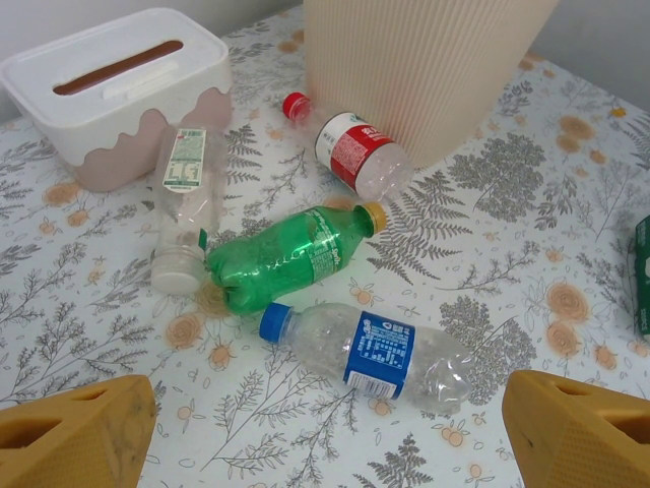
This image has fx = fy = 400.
point (101, 249) camera distance: 36.5 centimeters
point (377, 350)-point (571, 353) closer to camera: point (377, 350)
viewer distance to point (25, 328): 31.9 centimeters
point (339, 327) depth value: 28.8 centimeters
